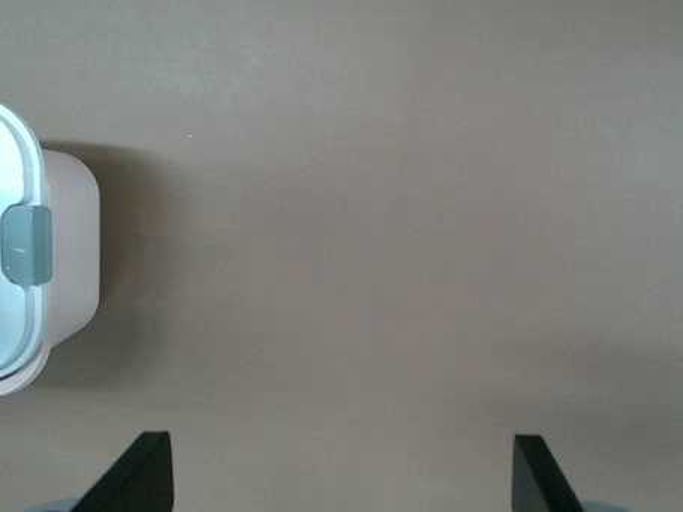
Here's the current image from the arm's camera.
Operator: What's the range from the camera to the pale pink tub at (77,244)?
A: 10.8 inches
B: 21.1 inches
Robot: B
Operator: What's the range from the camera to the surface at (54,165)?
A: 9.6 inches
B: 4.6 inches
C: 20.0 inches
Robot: C
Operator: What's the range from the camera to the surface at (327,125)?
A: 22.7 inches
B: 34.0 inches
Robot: A
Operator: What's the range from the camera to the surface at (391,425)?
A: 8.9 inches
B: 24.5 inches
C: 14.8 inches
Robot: B
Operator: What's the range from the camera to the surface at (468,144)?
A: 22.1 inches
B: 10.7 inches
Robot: A
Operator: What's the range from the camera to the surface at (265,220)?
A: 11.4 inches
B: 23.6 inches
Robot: B
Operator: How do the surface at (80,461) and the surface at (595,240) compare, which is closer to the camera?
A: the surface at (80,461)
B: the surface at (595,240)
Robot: B
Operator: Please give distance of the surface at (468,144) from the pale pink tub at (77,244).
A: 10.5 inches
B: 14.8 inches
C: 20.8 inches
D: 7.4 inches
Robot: B
